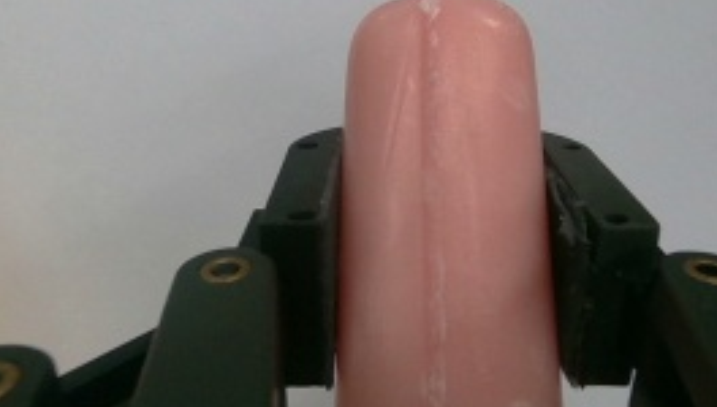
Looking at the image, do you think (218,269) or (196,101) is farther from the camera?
(196,101)

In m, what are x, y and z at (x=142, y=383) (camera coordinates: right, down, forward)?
(-0.021, 0.018, 0.060)

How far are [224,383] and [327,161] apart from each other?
4.7 cm

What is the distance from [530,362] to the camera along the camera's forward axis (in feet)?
0.26

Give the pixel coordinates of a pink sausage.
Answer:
(438,275)

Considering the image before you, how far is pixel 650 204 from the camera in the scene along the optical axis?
0.23 m

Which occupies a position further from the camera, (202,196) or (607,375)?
(202,196)

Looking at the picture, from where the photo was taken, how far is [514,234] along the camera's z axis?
0.273 feet

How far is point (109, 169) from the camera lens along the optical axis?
0.747 ft

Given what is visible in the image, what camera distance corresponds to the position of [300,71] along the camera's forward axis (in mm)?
253

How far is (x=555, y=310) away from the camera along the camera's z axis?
0.283 feet

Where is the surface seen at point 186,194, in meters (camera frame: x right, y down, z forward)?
(-0.064, -0.004, 0.225)

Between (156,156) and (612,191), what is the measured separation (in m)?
0.19

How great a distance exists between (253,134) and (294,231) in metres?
0.17

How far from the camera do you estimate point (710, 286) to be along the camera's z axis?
70mm

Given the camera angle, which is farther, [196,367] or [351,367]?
[351,367]

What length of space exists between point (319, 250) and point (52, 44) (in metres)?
0.22

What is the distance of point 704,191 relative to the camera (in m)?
0.24
